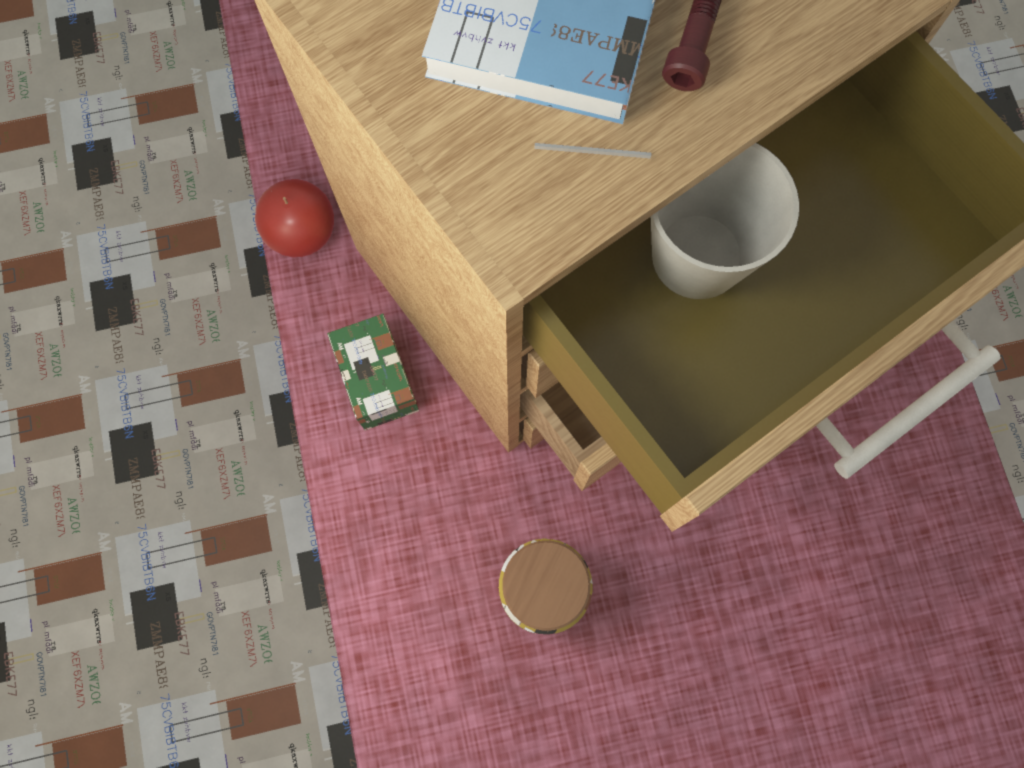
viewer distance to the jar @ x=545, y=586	78.7 centimetres
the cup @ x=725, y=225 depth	62.9 centimetres
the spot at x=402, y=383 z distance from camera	88.7 centimetres
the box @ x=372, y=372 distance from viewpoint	88.9 centimetres
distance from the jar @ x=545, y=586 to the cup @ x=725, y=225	33.5 centimetres
